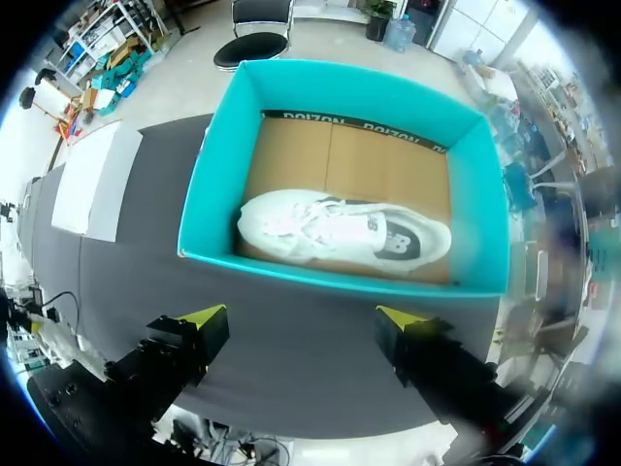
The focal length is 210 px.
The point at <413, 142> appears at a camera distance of 34.1 centimetres.
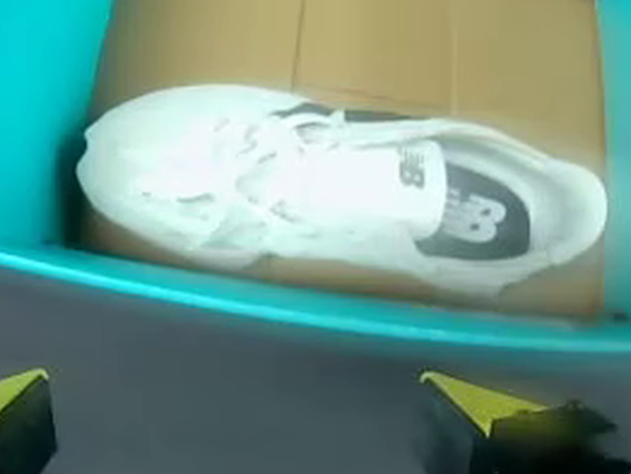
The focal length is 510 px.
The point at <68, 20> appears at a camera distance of 25.4 centimetres.
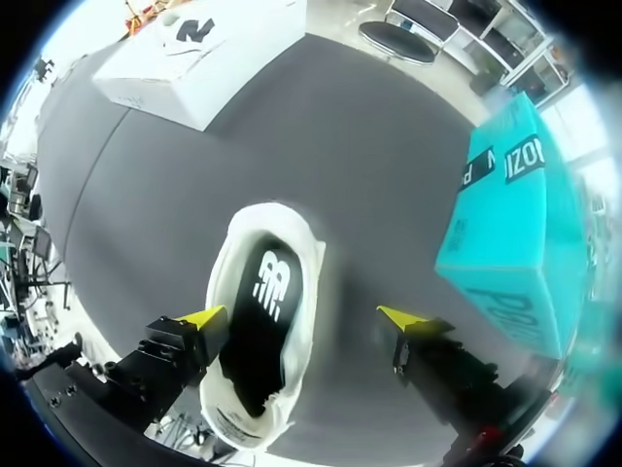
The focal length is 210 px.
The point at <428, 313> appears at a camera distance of 22.1 centimetres.
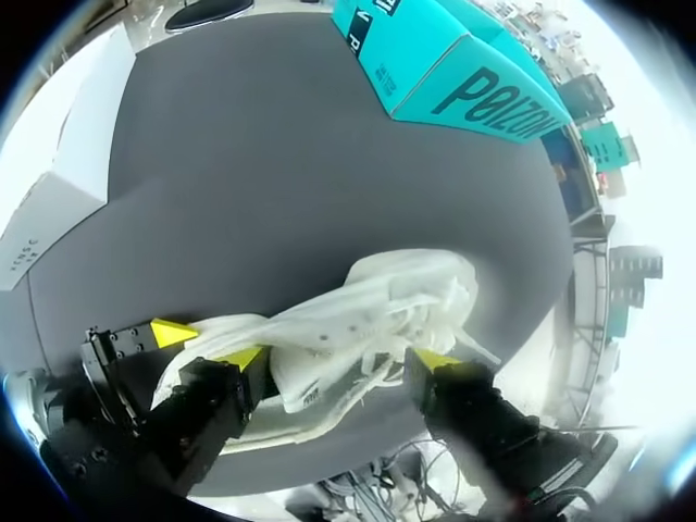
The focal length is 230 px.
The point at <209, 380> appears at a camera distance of 6.7 centimetres.
